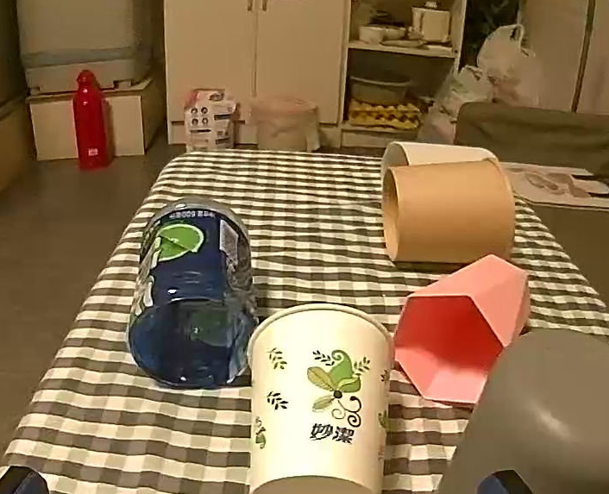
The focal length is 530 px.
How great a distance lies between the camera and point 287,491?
0.184 metres

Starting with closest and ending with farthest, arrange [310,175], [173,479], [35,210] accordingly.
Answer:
[173,479] < [310,175] < [35,210]

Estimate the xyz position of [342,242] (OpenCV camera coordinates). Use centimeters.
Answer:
(3.1, -0.4, 43.4)

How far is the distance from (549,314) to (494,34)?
204.5 centimetres

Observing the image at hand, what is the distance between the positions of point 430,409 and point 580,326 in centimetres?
15.9

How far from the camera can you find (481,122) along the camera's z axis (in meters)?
1.228

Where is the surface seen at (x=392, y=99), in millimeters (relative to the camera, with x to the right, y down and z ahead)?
(380, -635, 2195)

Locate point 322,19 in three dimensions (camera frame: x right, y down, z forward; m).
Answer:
(0.080, -0.886, 1.929)

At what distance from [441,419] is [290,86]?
193.3 cm

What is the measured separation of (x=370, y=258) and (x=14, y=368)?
886mm

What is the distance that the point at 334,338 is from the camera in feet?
0.729

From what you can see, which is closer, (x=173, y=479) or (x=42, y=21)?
(x=173, y=479)

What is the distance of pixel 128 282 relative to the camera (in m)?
0.362

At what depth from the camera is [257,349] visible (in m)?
0.238

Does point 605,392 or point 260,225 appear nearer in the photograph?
point 605,392

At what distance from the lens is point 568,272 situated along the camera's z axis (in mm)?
424

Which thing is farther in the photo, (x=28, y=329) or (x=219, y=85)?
(x=219, y=85)

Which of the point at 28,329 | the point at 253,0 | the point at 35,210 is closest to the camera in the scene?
the point at 28,329

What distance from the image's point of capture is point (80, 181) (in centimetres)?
181.4

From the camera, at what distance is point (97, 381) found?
275 mm

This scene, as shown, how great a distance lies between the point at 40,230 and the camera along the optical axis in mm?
1482

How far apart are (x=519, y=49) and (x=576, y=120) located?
0.956 meters

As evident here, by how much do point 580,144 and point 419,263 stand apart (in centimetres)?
108.2
